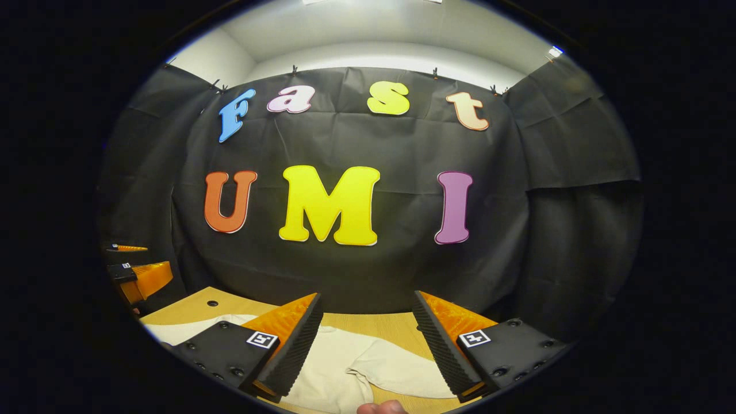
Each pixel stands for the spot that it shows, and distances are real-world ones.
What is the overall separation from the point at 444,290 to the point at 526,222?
0.537m

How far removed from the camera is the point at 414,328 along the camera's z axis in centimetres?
54.0

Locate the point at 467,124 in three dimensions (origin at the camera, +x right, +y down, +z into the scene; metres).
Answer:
(0.465, -0.470, 0.695)

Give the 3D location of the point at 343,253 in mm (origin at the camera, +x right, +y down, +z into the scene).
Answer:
(-92, 170, 644)

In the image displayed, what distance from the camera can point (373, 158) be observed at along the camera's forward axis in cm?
67.4

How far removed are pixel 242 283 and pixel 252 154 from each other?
630 millimetres

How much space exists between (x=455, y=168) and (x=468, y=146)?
0.156 m

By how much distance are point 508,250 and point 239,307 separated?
3.962ft

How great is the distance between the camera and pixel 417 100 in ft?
2.356

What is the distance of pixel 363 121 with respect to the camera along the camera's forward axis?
0.692m

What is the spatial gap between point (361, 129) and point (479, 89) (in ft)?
2.685

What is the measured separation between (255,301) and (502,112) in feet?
5.525

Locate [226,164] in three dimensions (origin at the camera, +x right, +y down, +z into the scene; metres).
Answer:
(-0.629, -0.235, 0.610)

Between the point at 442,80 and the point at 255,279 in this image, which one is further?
the point at 442,80

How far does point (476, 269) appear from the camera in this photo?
678 mm

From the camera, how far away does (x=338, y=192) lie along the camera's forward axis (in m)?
0.645

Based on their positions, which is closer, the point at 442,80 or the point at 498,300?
the point at 498,300

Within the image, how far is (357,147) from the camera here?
2.221ft

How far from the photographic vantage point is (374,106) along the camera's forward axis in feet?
2.318

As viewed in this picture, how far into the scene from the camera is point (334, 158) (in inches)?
26.13
